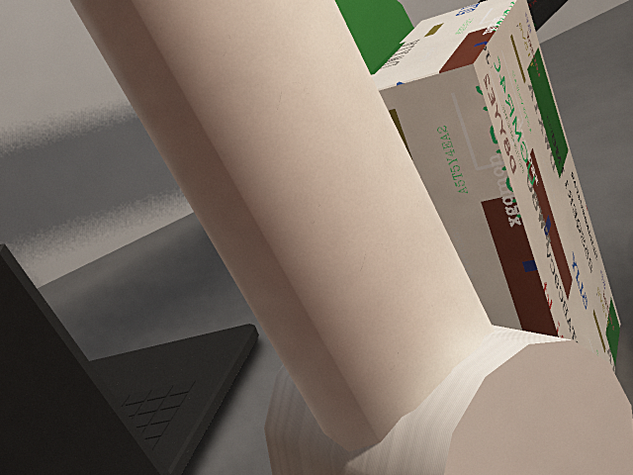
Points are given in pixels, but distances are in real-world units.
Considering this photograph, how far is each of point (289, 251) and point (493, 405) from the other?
73 mm

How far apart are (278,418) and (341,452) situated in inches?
1.48

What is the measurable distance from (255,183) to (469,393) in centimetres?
8.4

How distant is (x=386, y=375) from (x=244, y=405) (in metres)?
0.434

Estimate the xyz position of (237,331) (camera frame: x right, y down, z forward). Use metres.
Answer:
(-0.063, 0.075, 0.811)

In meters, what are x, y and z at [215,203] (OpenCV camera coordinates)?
(-0.028, -0.009, 0.275)

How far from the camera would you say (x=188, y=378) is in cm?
75.8

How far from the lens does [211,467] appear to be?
64.4 cm

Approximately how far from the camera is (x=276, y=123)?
260mm

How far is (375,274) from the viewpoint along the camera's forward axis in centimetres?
27.9

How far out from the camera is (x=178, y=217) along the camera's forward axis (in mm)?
1260

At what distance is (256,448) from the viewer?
2.121 ft

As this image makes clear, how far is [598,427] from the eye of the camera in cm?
31.3

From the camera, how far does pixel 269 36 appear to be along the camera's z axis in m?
0.253

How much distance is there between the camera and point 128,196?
122.8 cm

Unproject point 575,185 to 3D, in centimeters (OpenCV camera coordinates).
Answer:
(14.9, -3.0, 58.8)

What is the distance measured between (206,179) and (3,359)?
34.9 cm

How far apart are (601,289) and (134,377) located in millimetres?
379
